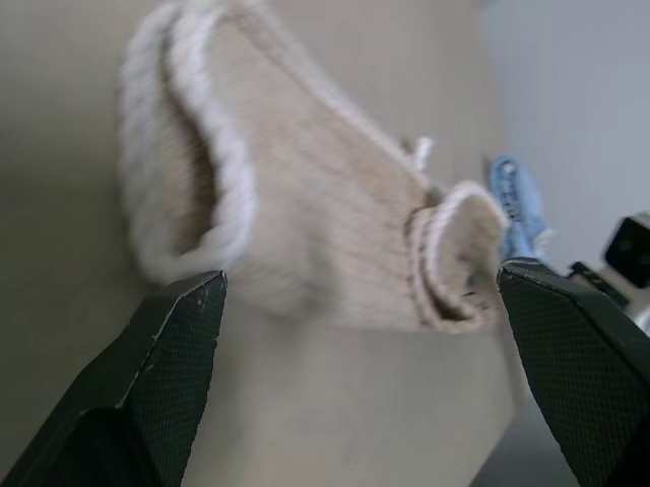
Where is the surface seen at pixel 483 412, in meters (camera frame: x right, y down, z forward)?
(0.136, 0.144, 0.341)

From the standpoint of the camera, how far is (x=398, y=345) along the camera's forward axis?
8.92 inches

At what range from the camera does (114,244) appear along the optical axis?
0.104 m

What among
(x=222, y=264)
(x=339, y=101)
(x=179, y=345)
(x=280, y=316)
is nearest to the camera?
(x=179, y=345)

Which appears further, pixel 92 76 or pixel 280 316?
pixel 280 316

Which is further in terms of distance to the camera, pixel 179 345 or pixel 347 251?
pixel 347 251

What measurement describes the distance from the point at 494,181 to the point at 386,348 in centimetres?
40.4

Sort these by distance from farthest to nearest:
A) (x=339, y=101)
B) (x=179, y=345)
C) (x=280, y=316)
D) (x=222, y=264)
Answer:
1. (x=339, y=101)
2. (x=280, y=316)
3. (x=222, y=264)
4. (x=179, y=345)

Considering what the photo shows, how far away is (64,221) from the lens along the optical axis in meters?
0.097

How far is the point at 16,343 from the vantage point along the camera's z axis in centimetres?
8.4

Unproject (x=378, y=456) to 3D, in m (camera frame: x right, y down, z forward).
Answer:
(0.025, 0.101, 0.190)

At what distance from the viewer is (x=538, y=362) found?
0.272 ft

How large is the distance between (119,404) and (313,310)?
0.113 meters

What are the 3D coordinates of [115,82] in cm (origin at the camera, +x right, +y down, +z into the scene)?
(-6.0, -4.7, 11.4)

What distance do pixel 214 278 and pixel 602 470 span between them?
8.3cm

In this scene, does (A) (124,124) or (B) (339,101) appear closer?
(A) (124,124)

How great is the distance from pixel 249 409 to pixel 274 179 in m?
0.082

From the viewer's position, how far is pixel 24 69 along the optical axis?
0.098 meters

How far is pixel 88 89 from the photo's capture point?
108 mm

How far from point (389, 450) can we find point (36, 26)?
21.6 cm

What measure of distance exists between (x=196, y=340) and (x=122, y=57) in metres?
0.089

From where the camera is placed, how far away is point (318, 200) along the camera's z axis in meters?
0.175

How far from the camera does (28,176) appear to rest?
0.305 ft
